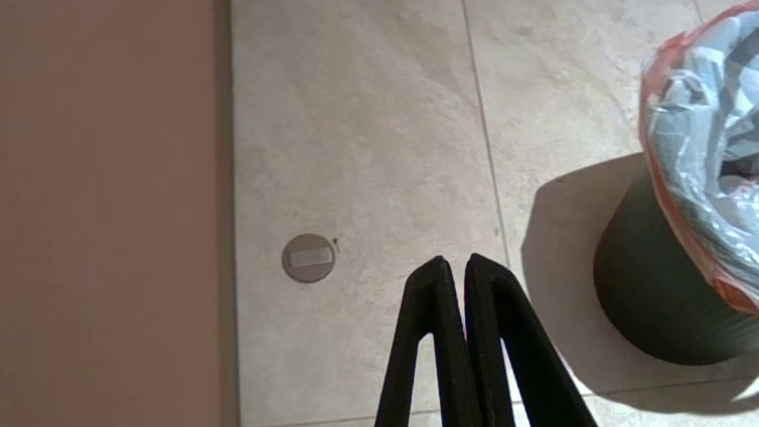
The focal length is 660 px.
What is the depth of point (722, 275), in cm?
43.3
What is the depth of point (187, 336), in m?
0.537
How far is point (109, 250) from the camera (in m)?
0.412
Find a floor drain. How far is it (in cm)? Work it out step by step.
Location: (307, 252)
Endpoints: (283, 258), (334, 258)
Size in pixels = 334 - 283 = 51 px
True size ≈ 5.7 cm
Depth = focal length · true size / size in pixels = 660 · 5.7 / 51 = 73.8 cm
